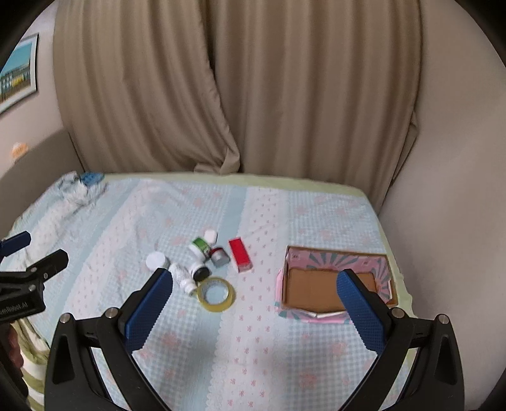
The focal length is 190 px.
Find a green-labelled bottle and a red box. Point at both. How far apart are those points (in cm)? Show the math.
Green-labelled bottle: at (199, 247), depth ≈ 57.1 cm
Red box: at (240, 255), depth ≈ 57.4 cm
Difference in the image plane ≈ 12.8 cm
Depth difference = 57.4 - 57.1 = 0.3 cm
Total distance = √(difference in the image plane² + depth difference²) = √(12.8² + 0.3²) = 12.8 cm
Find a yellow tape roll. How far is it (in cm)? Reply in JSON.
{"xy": [217, 295], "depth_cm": 50.9}
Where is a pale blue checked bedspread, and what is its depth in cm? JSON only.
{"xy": [259, 347], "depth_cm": 39.9}
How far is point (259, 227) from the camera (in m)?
0.696
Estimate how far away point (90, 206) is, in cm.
77.5
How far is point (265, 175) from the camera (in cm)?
97.4
